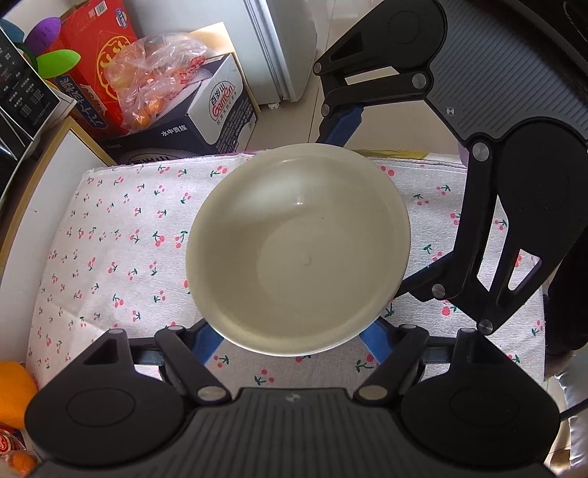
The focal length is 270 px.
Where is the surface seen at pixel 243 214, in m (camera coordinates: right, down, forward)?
(-0.028, -0.020, 0.157)

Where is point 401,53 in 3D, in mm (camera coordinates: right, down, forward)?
(49, -87, 91)

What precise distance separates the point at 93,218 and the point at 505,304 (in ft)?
1.33

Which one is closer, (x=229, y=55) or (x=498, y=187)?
(x=498, y=187)

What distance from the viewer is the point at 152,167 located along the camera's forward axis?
0.28 m

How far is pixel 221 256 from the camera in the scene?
0.14 m

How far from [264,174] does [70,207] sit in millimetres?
361

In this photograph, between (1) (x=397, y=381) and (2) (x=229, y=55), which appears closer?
(1) (x=397, y=381)

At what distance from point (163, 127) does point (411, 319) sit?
0.55 m

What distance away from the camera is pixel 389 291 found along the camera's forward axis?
10.9 centimetres

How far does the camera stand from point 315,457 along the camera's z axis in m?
0.04

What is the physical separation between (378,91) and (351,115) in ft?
0.09

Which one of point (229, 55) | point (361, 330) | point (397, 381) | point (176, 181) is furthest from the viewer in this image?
point (229, 55)

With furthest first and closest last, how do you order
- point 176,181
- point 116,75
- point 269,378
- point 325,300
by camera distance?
point 116,75 → point 176,181 → point 269,378 → point 325,300

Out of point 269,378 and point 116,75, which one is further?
point 116,75

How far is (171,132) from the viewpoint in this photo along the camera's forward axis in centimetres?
49.1

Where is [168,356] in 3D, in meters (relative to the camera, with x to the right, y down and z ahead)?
(-0.039, 0.034, 0.076)

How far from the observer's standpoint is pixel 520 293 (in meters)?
0.08

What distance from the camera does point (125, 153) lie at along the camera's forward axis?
22.62 inches

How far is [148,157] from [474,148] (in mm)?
678

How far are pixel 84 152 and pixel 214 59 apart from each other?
0.39m

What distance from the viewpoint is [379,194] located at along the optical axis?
5.07 inches

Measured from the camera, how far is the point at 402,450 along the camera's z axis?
4.0 centimetres
